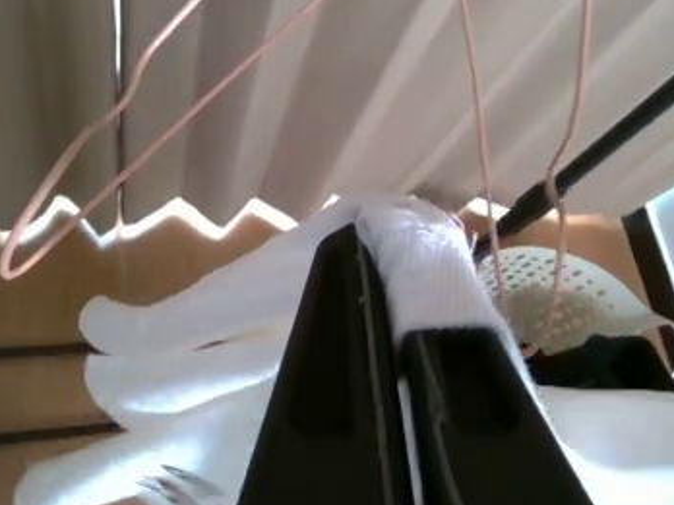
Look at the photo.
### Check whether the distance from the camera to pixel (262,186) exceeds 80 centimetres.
yes

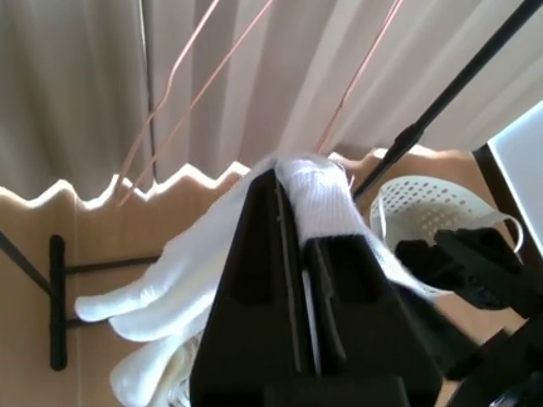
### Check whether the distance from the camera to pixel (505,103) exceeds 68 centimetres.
yes

